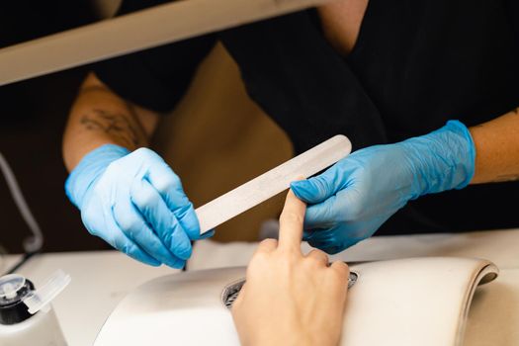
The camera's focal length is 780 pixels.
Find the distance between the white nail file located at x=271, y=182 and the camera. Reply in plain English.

I'd estimate 25.7 inches.

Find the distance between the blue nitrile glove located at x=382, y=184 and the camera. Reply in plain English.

I'd estimate 26.9 inches.

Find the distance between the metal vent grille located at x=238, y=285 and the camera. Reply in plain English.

I'd estimate 26.3 inches.

